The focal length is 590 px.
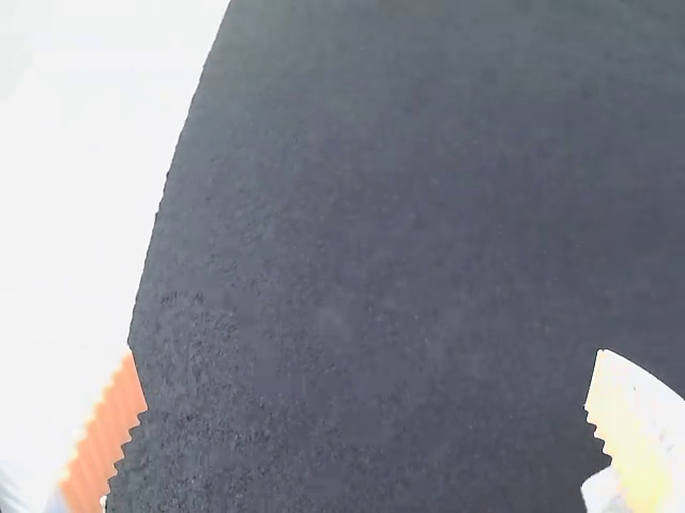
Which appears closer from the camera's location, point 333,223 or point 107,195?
point 333,223

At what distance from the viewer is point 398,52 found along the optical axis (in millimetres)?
479

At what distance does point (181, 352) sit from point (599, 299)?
251mm

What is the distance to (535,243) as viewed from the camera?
0.360 meters

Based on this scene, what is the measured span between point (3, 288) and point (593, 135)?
47.2 centimetres

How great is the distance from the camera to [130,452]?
0.289 meters

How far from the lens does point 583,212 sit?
0.374 metres

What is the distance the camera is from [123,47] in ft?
1.746

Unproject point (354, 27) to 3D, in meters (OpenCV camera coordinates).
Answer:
(-0.013, -0.221, 0.505)

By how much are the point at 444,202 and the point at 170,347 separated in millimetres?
195

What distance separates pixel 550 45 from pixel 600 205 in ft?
0.652

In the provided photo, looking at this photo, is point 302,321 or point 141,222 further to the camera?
point 141,222

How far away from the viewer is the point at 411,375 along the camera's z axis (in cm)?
31.3

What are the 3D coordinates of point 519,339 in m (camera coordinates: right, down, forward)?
(0.085, 0.041, 0.322)

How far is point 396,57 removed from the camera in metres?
0.475

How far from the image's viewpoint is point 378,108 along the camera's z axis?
0.435 m

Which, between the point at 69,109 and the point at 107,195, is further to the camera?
the point at 69,109

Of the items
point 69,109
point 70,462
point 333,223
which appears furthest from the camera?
point 69,109

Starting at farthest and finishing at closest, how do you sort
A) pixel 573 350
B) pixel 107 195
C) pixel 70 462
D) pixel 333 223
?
pixel 107 195, pixel 333 223, pixel 573 350, pixel 70 462

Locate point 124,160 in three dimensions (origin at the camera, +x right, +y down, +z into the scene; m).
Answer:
(-0.196, -0.085, 0.430)

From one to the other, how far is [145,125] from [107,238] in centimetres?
11.7

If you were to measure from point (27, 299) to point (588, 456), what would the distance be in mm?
384

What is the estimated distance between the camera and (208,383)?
313mm
